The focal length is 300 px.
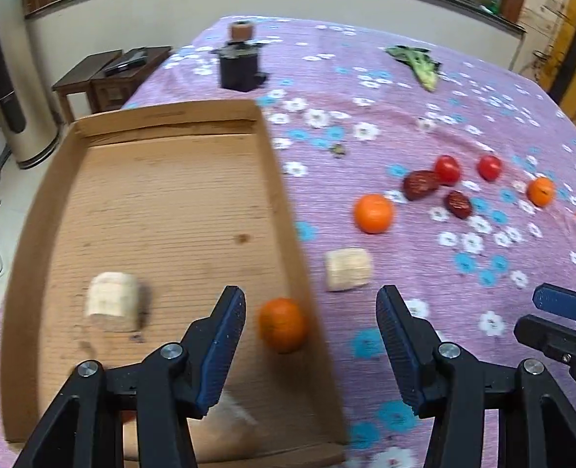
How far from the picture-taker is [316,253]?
229mm

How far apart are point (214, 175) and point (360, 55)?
1.331 feet

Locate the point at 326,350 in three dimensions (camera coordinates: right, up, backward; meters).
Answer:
(0.019, -0.062, -0.151)

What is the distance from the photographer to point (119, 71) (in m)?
1.02

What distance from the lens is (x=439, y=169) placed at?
0.890 ft

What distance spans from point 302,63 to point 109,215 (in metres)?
0.38

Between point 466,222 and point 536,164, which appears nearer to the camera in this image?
point 466,222

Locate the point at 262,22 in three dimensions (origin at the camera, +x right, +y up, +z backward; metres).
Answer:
(-0.069, 0.482, -0.569)

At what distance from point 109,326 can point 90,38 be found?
174.8 cm

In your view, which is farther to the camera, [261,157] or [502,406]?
[261,157]

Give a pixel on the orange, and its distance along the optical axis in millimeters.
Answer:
(284, 324), 164 millimeters

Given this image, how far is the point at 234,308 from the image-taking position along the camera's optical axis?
110mm

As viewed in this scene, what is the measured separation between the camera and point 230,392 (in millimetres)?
161

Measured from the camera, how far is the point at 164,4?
1021 mm

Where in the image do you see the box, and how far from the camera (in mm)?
(81,197), 230 mm

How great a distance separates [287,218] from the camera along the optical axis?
21.0cm

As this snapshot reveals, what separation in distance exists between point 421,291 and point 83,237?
0.27 metres

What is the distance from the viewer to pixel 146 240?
215 mm

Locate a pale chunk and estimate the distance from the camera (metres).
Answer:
(113, 302), 0.151 metres

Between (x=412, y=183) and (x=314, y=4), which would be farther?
(x=314, y=4)
